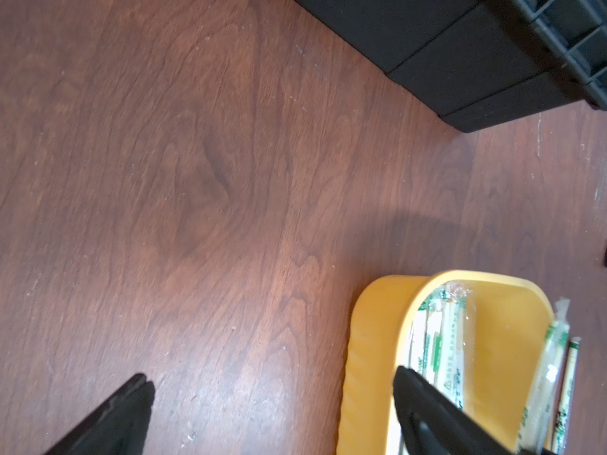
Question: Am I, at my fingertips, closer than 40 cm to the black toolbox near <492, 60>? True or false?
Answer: true

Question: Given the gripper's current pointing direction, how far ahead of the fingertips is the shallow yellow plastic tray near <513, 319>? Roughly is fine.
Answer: approx. 4 in

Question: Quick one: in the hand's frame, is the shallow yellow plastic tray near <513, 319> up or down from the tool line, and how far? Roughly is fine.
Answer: down 3 in

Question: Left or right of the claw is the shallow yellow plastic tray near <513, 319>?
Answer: right

